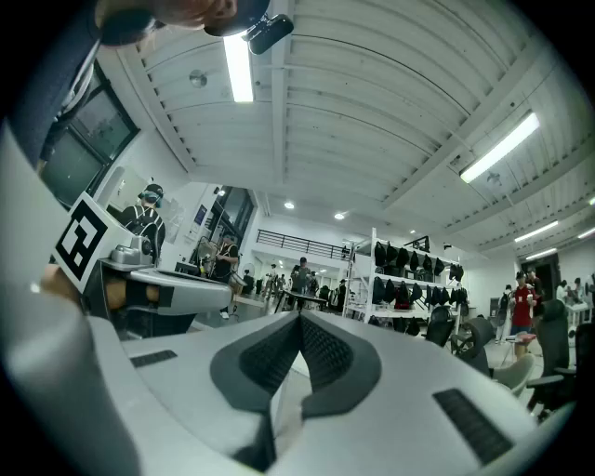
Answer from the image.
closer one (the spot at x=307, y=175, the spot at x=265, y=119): The spot at x=265, y=119
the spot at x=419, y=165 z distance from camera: 1.48 m
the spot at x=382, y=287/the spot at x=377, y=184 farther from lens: The spot at x=377, y=184
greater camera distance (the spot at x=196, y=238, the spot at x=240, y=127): The spot at x=196, y=238
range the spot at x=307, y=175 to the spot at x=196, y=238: 3.00 m
